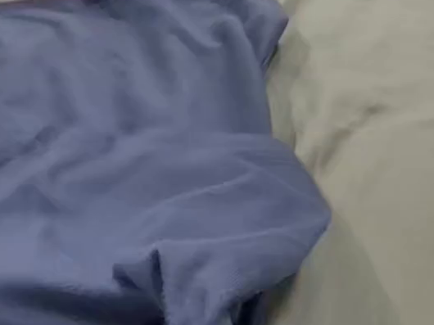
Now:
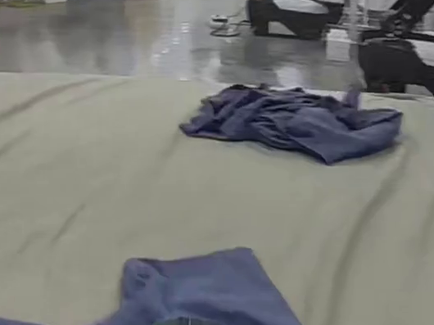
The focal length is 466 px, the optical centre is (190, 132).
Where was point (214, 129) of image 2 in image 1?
out of view
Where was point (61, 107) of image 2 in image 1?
out of view
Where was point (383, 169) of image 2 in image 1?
out of view
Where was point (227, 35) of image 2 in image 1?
out of view
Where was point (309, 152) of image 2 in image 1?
out of view
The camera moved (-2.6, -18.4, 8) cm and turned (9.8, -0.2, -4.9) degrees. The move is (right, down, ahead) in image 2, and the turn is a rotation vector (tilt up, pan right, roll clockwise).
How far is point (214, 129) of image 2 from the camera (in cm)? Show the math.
Match in image 1: out of view, so can't triangulate
Depth by eye ~ 77.4 cm
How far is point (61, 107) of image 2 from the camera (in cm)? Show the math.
Match in image 1: out of view, so can't triangulate
Depth by eye ~ 88.3 cm
